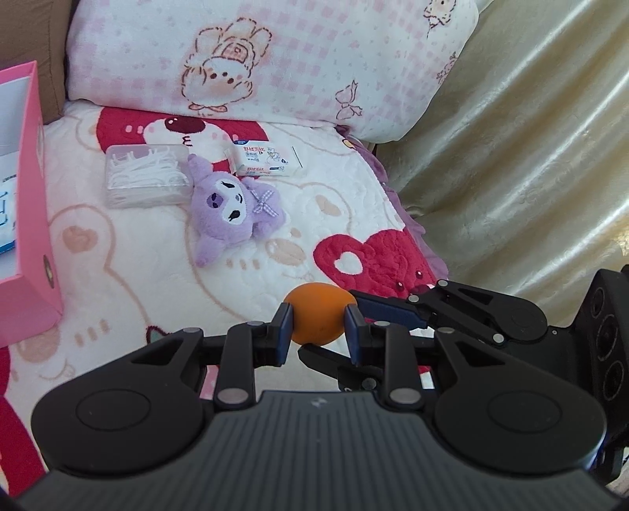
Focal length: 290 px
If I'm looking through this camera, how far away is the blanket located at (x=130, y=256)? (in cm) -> 22.2
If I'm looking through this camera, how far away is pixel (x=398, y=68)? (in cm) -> 41.5
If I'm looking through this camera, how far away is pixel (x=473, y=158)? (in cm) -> 65.4
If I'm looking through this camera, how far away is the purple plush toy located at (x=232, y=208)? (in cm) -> 26.1
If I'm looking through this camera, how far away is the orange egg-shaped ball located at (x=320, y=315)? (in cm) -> 14.6
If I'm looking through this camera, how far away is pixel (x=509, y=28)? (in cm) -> 44.3
